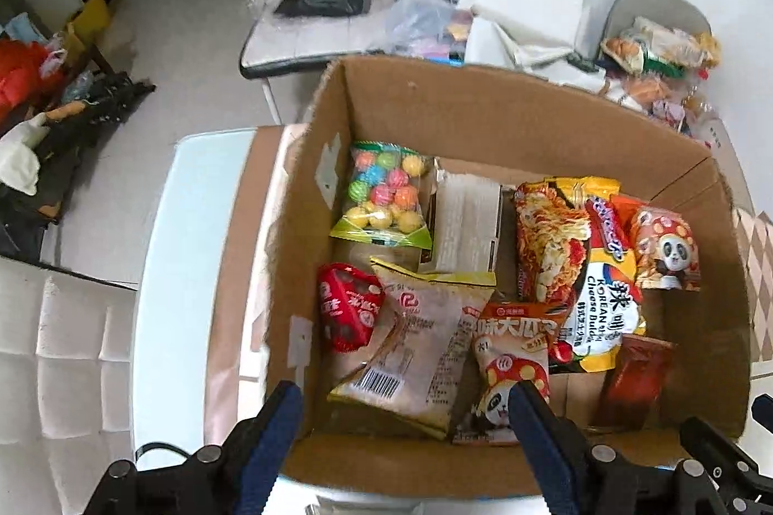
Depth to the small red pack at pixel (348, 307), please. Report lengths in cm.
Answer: Approximately 21.5 centimetres.
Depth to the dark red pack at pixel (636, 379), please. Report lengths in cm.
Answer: Approximately 22.5 centimetres.
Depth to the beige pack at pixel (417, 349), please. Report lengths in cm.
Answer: Approximately 19.9 centimetres.
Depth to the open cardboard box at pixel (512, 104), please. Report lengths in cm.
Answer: Approximately 21.1 centimetres.
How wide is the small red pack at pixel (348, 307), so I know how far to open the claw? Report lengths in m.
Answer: Approximately 0.041 metres.
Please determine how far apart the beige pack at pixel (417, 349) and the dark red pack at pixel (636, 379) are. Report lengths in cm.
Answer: Approximately 18.8 centimetres.
